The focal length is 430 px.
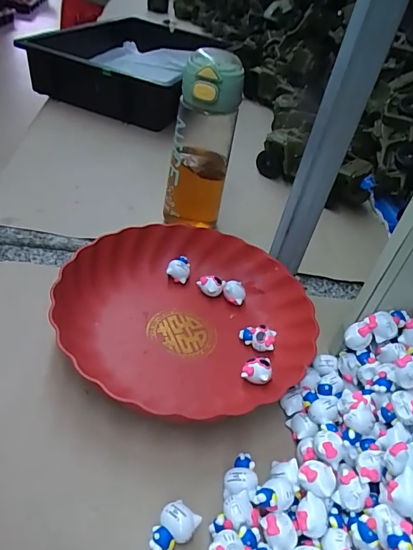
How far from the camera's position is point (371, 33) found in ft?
1.158

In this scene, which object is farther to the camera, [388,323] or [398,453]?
[388,323]

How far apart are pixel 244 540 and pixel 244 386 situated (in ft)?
0.440

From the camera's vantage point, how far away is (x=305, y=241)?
47.6 centimetres

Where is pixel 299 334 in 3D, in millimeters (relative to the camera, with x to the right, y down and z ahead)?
(91, 59, 418)

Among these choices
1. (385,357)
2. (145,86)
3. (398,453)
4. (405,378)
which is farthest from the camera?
(145,86)

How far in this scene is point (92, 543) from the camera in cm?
28.0

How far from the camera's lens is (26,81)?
1765 mm

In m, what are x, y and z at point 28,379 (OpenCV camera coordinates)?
(-0.153, 0.090, 0.364)

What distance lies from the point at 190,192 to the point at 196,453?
1.089 ft

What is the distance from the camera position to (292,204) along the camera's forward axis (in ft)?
1.490

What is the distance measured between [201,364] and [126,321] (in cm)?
8.8

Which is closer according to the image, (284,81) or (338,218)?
(338,218)

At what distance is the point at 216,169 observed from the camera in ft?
1.706

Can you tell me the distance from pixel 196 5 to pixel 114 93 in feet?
4.501

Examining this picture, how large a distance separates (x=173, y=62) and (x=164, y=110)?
40.0cm

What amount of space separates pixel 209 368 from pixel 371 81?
0.973ft

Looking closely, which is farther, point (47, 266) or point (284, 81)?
point (284, 81)

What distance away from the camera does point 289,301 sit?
456 millimetres

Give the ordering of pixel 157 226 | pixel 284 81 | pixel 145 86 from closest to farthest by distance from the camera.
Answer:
1. pixel 157 226
2. pixel 145 86
3. pixel 284 81

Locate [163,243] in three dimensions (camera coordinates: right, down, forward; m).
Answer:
(-0.051, -0.037, 0.501)

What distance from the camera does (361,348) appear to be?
15.42 inches

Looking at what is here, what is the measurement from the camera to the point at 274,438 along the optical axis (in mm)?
358
